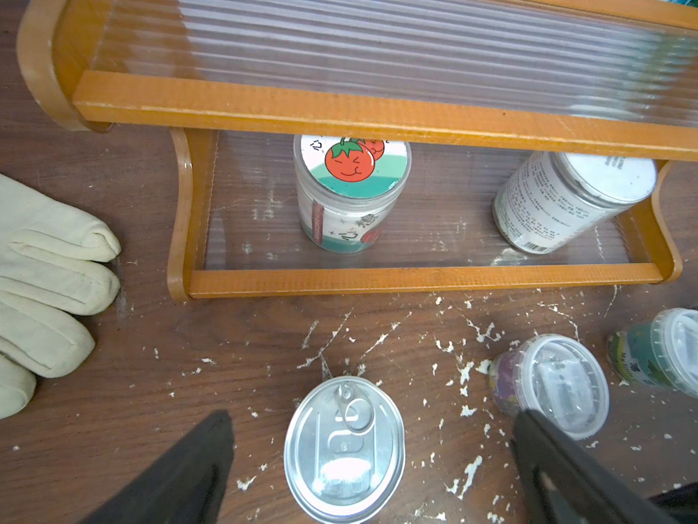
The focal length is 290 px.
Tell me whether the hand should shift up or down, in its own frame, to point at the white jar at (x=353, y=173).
up

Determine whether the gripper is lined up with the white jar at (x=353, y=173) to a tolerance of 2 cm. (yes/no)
no

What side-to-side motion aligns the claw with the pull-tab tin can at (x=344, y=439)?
left 1.5 cm

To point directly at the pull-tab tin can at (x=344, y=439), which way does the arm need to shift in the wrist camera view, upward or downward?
down

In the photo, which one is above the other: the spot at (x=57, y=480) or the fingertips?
the fingertips

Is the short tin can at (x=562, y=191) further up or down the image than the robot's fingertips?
up

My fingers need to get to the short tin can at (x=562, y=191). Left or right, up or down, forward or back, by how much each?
right 15.5 cm, up 2.7 cm and forward 16.9 cm

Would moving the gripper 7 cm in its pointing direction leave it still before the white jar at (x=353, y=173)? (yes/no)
yes

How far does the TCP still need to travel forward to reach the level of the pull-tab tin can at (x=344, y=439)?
5.4 cm

